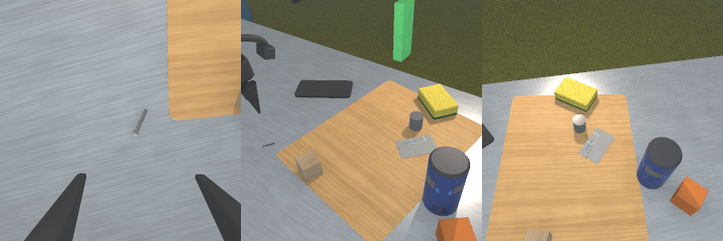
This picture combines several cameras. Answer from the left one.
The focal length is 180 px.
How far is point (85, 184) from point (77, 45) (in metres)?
0.166

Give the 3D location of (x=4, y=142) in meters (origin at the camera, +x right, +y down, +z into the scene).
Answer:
(-0.134, 0.026, 0.209)

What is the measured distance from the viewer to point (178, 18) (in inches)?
6.93

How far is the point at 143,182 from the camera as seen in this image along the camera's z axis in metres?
0.235

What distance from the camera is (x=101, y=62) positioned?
7.33 inches

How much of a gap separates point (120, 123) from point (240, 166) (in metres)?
0.167

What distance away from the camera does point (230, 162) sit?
0.232 meters

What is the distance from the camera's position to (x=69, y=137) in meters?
0.211

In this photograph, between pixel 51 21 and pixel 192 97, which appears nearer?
pixel 51 21

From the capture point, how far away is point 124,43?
0.181 metres

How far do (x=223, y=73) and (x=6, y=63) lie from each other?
8.98 inches

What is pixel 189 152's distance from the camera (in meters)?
0.224

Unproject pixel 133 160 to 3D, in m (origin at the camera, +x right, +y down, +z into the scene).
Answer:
(0.017, 0.049, 0.224)

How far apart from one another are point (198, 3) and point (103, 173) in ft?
0.695

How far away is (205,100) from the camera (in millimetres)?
204

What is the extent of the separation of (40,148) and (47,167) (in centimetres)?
2.6

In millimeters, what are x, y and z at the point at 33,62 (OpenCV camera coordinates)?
(-89, -59, 183)

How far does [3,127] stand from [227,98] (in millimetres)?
256

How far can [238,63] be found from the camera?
192 millimetres
